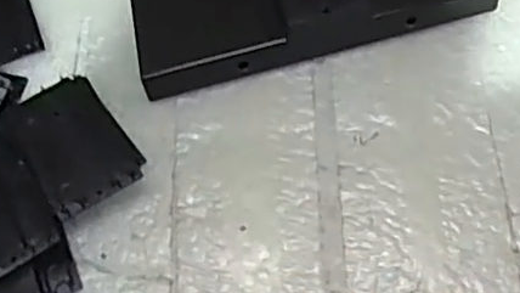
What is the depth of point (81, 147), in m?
0.295
